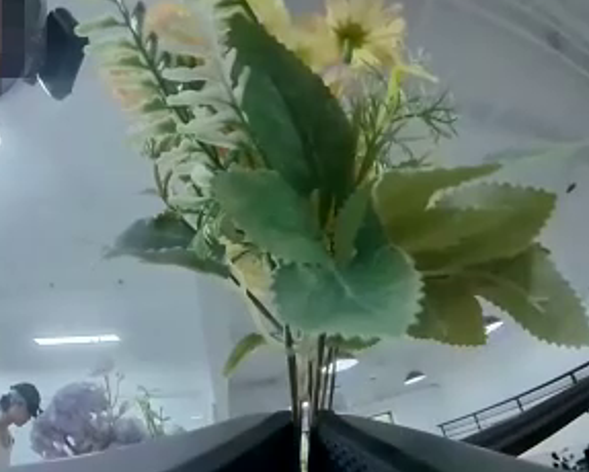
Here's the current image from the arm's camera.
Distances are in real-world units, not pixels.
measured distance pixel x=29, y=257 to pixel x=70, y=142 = 1.97 m.
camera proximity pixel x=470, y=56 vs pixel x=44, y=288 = Pixel x=470, y=56.
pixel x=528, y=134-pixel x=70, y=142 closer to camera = Pixel x=70, y=142.
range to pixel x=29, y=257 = 3.33 m.
